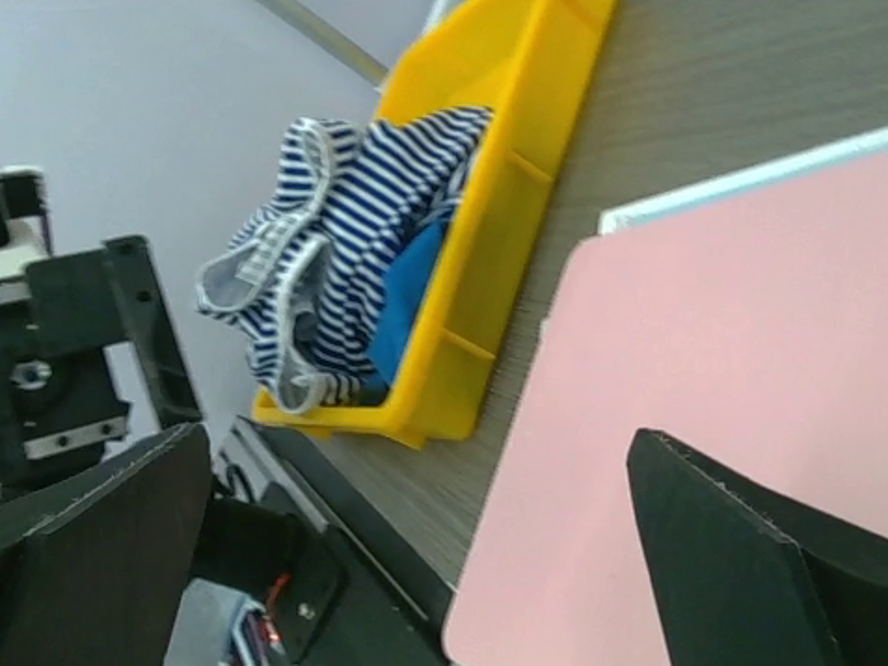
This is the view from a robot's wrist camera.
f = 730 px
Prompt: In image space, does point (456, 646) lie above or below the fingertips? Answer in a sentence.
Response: In the picture, point (456, 646) is below the fingertips.

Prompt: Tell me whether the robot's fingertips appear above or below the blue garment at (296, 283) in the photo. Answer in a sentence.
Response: In the photo, the robot's fingertips are below the blue garment at (296, 283).

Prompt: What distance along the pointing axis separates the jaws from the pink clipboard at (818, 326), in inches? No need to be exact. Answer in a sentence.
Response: To be level with the pink clipboard at (818, 326), the gripper must still advance 3 inches.

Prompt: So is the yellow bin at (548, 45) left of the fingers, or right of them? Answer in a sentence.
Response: To line up with the yellow bin at (548, 45), the gripper must shift right.

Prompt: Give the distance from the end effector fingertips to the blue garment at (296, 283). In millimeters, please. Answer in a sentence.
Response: The straight-line distance between the gripper tips and the blue garment at (296, 283) is 347 millimeters.

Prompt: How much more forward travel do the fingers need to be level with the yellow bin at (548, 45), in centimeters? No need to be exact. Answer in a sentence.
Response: The approach depth from the fingertips to the yellow bin at (548, 45) is about 37 centimeters.

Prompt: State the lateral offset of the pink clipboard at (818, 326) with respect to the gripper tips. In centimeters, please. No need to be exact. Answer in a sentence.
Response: The left/right displacement of the pink clipboard at (818, 326) relative to the tool tip is 13 centimeters to the right.

